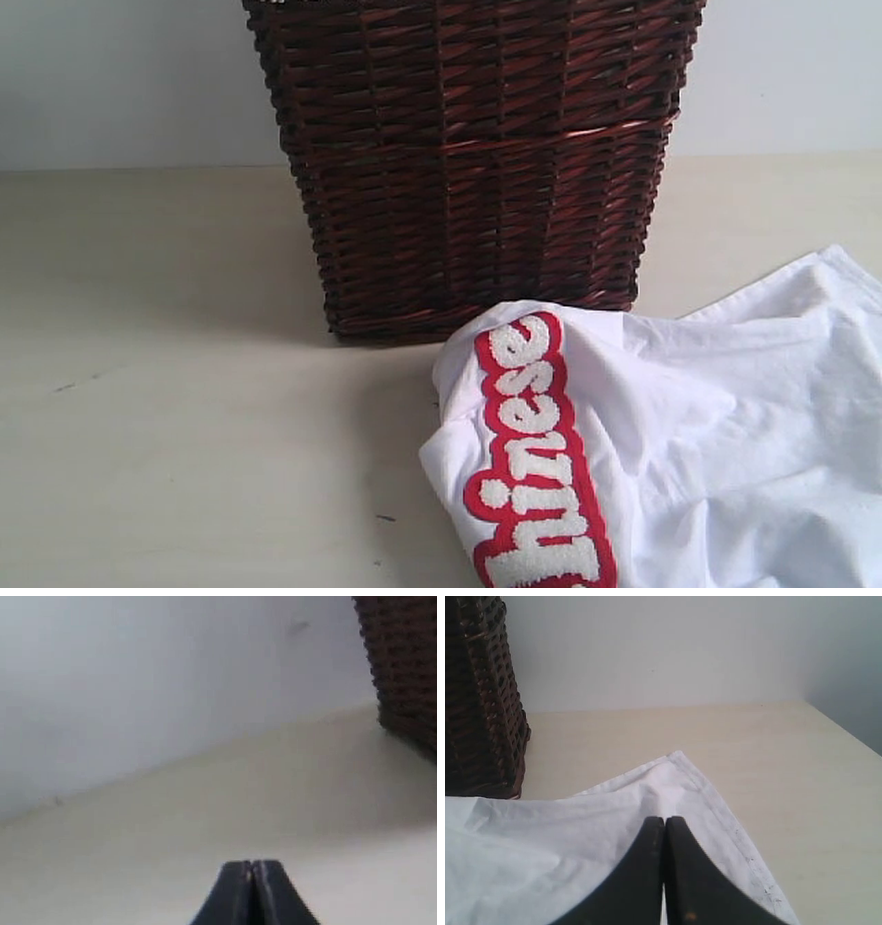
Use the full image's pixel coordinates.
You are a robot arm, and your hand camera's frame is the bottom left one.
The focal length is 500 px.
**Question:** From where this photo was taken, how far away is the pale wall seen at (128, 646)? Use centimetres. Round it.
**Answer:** 65

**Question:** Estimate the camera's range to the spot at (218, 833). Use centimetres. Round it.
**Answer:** 51

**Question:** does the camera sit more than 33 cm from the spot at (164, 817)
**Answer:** Yep.

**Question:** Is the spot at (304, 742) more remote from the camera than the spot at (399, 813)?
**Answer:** Yep.

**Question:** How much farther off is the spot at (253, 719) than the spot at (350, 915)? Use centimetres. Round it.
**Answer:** 34

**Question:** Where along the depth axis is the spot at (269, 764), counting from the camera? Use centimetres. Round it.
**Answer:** 61

